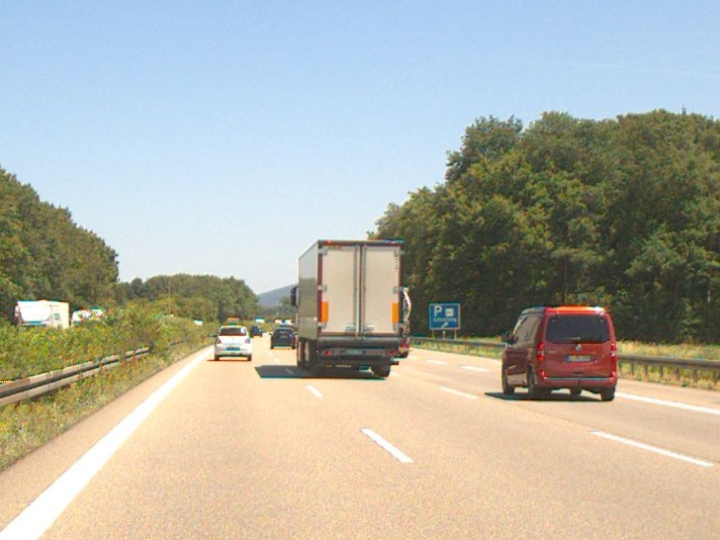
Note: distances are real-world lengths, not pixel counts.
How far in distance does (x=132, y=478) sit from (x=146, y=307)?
46.4 m

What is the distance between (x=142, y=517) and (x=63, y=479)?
10.5 feet

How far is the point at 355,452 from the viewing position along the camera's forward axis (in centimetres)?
1983

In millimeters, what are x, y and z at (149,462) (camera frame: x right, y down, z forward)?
(-2357, 2053, 18124)

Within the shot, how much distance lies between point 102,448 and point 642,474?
21.5ft

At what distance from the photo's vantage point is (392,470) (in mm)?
17426

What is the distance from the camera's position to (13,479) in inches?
617

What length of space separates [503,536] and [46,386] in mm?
15947

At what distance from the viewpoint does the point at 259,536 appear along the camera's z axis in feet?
38.9

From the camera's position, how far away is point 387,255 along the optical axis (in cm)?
4843

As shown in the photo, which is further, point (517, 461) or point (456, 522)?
point (517, 461)

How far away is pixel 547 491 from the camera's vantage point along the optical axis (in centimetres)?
1536

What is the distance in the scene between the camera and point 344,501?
14332mm

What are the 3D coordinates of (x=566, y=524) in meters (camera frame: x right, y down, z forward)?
(1.60, 1.89, 12.80)

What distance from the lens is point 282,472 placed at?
669 inches

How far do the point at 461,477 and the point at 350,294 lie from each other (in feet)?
104

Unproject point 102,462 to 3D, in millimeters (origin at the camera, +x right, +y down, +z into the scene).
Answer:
(-2858, 2037, 17975)

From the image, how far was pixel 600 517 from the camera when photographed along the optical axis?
1339cm

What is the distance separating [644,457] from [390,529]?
26.2ft

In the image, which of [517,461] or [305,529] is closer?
[305,529]
